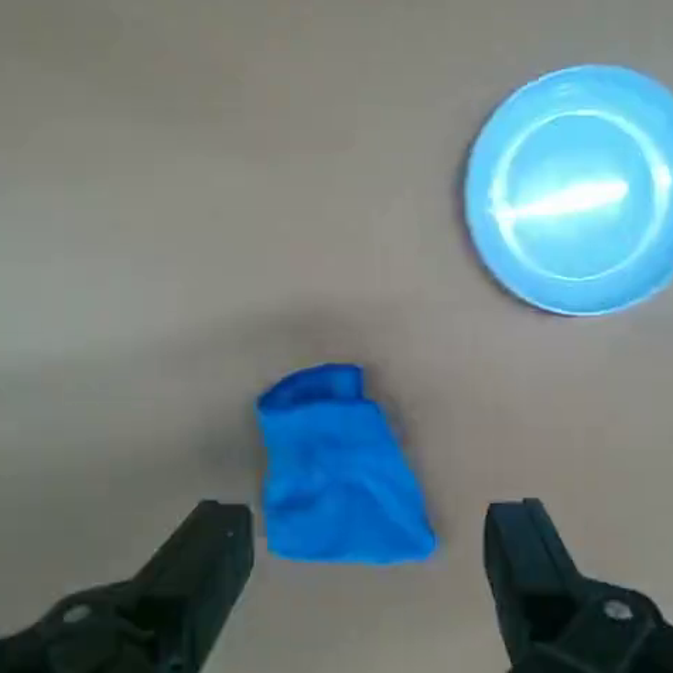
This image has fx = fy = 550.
1. Quick check: the cloth at (338,474) wider than 29 centimetres?
No.
2. I need the actual distance from the plate at (587,187) to the cloth at (338,474), not the on-screen one. Reply in plain English.
31.7 centimetres
3. what is distance of the cloth at (338,474) to the camera
Reply in plain English.
Around 45.4 centimetres.
4. I'd like the real length of the cloth at (338,474), please. Reply in plain English.
I'd put the cloth at (338,474) at 17.0 centimetres.
